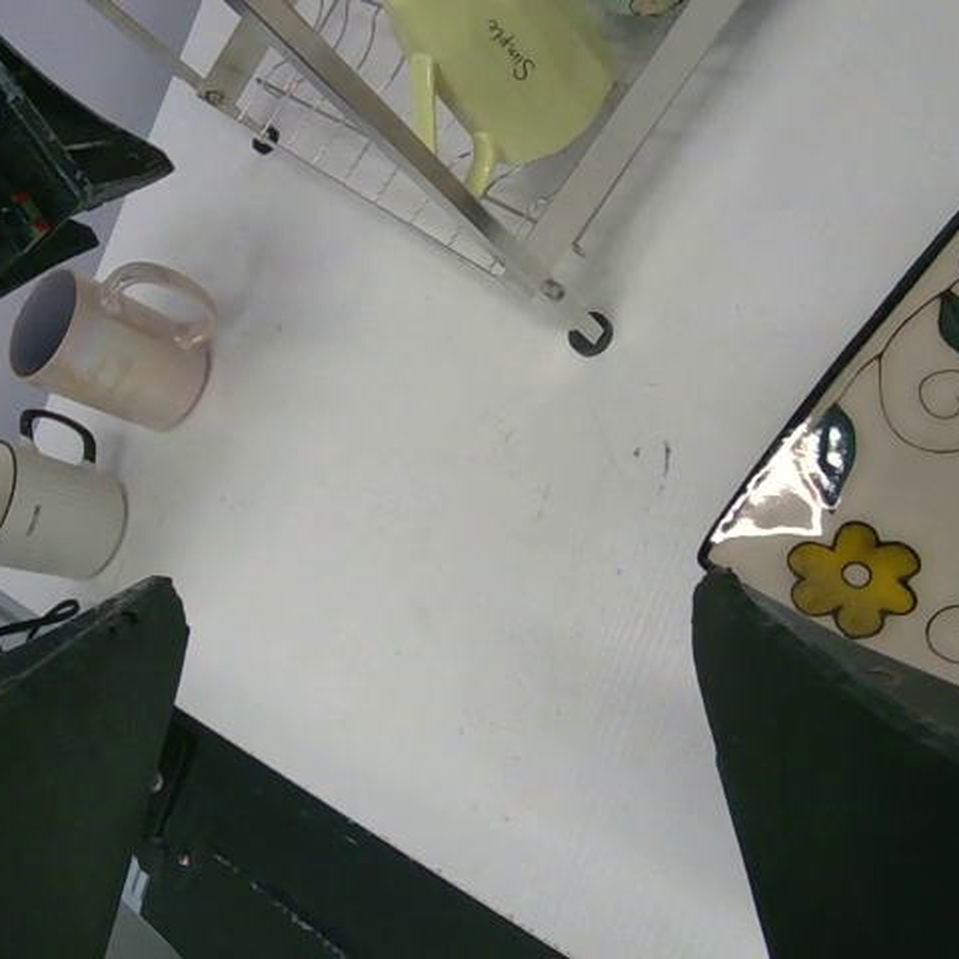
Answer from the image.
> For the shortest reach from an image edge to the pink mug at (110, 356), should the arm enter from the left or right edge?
Left.
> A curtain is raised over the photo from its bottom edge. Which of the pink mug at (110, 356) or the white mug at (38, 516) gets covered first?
The white mug.
